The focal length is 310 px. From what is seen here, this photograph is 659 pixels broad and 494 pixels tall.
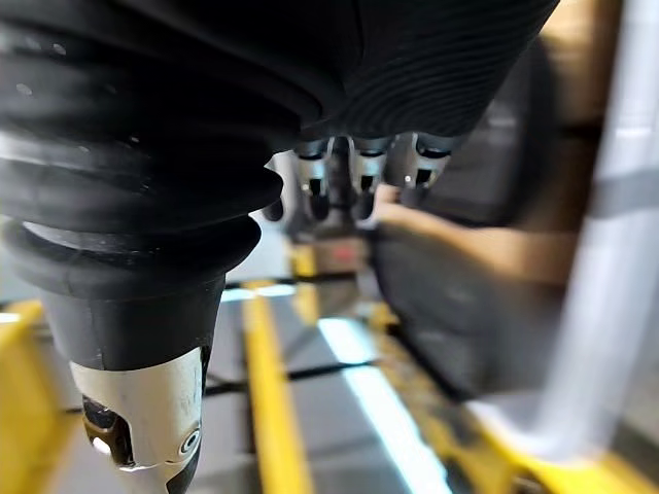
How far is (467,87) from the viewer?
76mm

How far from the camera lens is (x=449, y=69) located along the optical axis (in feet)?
0.22

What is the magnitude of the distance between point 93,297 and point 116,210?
0.02 meters

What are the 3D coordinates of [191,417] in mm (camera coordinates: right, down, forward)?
(-33, 40, 80)

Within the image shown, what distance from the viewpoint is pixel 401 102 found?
0.251 ft

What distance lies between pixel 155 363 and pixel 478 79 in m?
0.10

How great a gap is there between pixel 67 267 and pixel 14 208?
12 millimetres

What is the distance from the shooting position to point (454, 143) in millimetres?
116

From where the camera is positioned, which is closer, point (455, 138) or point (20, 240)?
point (20, 240)

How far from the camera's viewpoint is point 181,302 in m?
0.07

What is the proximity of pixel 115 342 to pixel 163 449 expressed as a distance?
0.04 metres

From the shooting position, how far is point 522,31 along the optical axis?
0.06 m

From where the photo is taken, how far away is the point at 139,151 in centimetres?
4.7

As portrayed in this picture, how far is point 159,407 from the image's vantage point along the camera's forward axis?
0.07 meters

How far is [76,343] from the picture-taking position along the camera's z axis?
0.06 metres

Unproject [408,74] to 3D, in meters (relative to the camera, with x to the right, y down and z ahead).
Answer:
(0.019, -0.040, 0.068)

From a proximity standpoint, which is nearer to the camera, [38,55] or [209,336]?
[38,55]

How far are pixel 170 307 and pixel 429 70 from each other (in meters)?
0.07

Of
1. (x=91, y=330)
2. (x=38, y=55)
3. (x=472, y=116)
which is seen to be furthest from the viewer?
(x=472, y=116)

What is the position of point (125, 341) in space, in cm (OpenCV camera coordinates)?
(-3.9, 1.6, 6.3)

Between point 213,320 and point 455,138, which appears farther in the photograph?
point 455,138

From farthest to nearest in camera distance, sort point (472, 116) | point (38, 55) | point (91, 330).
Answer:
point (472, 116) > point (91, 330) > point (38, 55)
